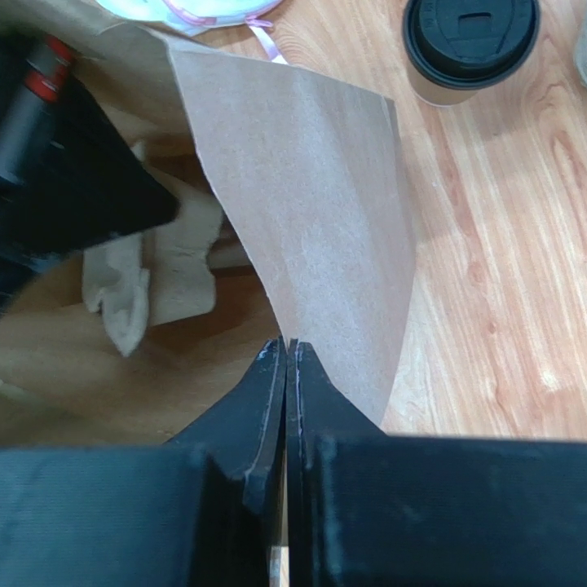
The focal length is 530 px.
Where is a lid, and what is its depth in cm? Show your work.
Location: (468, 35)
Edges: (406, 44), (532, 44)
Apparent span = 532 - 406 = 126 px
Physical span ~ 8.3 cm
Distance = focal length * physical span / apparent span = 530 * 8.3 / 126 = 34.9 cm
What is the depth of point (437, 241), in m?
0.453
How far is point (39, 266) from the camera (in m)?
0.172
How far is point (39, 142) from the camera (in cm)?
15.9
